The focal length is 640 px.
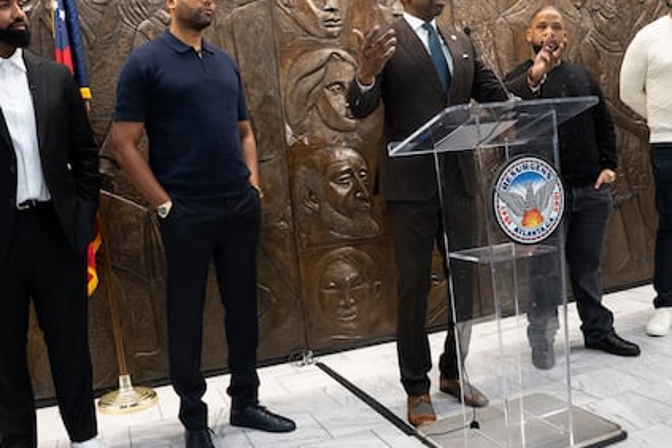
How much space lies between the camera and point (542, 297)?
7.57ft

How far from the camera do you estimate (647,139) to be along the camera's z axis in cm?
450

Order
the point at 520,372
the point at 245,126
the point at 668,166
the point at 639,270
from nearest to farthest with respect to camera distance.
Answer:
the point at 520,372, the point at 245,126, the point at 668,166, the point at 639,270

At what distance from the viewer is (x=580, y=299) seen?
10.9 feet

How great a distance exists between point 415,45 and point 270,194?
4.21 feet

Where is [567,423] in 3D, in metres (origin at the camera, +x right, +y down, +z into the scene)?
(0.83, 0.71, 2.33)

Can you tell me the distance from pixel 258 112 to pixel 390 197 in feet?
3.88

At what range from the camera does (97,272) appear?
3225mm

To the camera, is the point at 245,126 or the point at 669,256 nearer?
the point at 245,126

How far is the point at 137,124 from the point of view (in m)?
2.42

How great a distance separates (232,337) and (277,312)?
0.87 metres

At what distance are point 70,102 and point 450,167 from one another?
145 centimetres

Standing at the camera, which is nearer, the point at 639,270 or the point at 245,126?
the point at 245,126

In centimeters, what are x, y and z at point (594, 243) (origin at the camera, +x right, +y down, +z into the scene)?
(130, 10, 324)

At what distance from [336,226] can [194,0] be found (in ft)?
5.12

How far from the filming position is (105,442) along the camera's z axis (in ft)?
8.96

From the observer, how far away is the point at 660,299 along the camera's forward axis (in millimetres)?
3641

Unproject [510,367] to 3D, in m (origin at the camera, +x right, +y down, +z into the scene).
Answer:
(0.61, 0.50, 2.27)

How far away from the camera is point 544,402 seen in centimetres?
233

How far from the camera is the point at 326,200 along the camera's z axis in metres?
3.59

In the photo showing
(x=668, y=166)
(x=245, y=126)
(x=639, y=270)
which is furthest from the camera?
(x=639, y=270)

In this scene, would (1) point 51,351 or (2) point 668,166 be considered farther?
(2) point 668,166

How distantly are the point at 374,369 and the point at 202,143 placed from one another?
5.21ft
